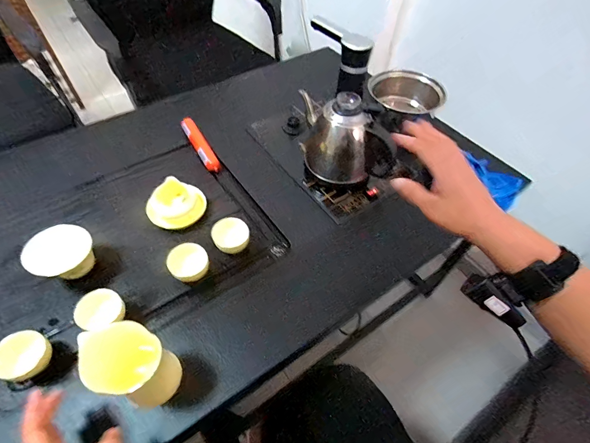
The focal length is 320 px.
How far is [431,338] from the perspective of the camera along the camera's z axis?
98.2 cm

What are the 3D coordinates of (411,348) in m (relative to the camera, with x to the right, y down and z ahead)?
(0.372, 0.407, 1.002)

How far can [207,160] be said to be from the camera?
0.671 metres

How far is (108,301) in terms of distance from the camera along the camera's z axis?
452 mm

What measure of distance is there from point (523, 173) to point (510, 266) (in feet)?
1.457

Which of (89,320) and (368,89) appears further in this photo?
(368,89)

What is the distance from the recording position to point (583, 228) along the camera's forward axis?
2.367 feet

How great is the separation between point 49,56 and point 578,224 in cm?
203.8

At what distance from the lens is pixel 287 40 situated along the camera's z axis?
4.439ft

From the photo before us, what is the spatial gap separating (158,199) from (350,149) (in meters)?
0.361

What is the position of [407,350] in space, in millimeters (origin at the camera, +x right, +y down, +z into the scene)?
(362, 417, 1004)

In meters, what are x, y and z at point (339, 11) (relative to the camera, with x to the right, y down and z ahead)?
(0.145, -0.681, 1.104)

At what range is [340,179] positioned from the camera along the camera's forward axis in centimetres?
67.1

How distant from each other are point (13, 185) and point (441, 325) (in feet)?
3.947

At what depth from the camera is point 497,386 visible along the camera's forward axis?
89.6 centimetres

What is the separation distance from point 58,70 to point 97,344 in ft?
5.540

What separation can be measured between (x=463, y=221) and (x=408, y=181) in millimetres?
74

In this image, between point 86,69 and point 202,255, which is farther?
point 86,69

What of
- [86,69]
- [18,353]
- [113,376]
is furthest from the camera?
[86,69]

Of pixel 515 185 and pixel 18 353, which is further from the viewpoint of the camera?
pixel 515 185

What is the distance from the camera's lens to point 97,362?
13.44 inches

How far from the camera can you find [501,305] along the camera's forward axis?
351 millimetres

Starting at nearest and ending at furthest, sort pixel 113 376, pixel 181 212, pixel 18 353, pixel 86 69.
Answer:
pixel 113 376 < pixel 18 353 < pixel 181 212 < pixel 86 69
